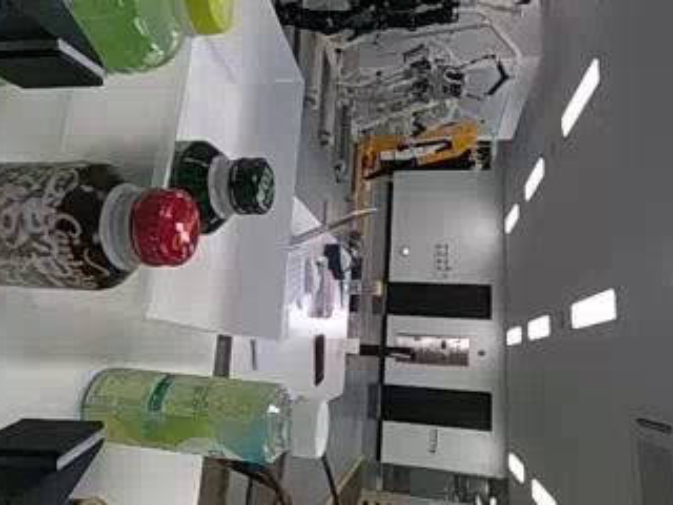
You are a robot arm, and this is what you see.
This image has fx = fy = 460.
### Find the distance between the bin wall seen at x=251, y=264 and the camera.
Roughly 0.56 m

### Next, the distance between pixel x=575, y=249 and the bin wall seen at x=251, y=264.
Roughly 5.75 m

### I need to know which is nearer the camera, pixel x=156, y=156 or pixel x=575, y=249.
Pixel x=156, y=156

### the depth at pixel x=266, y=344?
Roughly 1.03 m

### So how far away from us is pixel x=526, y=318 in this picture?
Roughly 8.20 m

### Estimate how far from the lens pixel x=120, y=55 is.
Roughly 0.23 m

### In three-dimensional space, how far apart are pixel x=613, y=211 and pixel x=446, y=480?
Roughly 7.48 m

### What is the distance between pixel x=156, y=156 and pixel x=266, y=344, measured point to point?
Roughly 0.79 m

